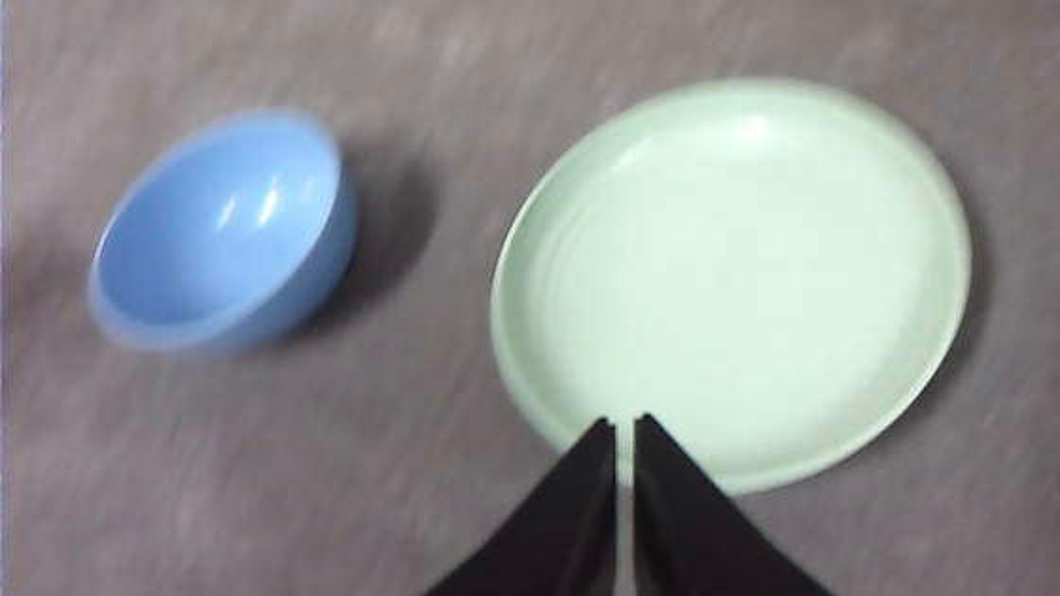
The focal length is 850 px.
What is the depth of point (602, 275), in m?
0.400
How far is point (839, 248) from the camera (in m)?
0.371
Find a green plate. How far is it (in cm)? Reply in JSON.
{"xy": [739, 271], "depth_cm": 38.0}
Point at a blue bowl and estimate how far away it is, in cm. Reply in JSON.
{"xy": [224, 231], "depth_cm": 47.5}
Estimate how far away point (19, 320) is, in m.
0.508
